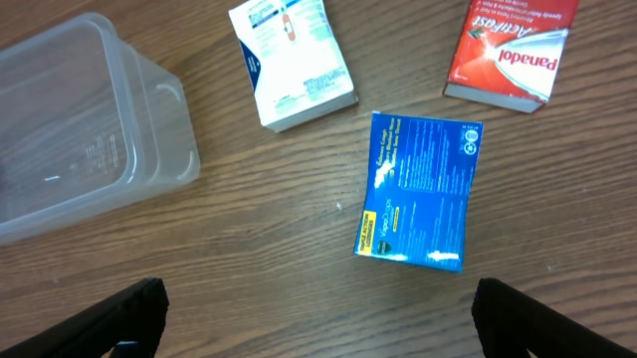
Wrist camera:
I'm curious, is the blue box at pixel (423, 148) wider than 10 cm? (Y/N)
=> N
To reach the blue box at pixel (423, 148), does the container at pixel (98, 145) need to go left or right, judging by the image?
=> right
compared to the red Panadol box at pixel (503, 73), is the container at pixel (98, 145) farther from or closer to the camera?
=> farther
